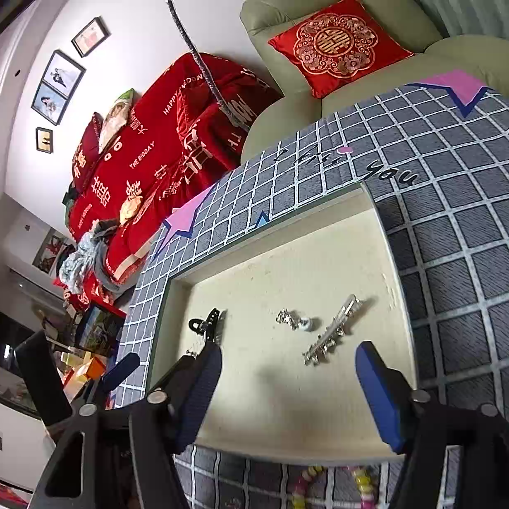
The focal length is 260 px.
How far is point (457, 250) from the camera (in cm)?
16.2
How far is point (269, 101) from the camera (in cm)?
112.3
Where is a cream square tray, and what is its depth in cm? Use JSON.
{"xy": [274, 407], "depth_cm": 19.1}
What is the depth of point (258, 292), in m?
0.262
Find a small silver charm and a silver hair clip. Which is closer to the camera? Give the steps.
Small silver charm: pixel (286, 318), depth ≈ 22.1 cm
Silver hair clip: pixel (334, 331), depth ≈ 18.9 cm
Depths: 18.9 < 22.1
Closer: silver hair clip
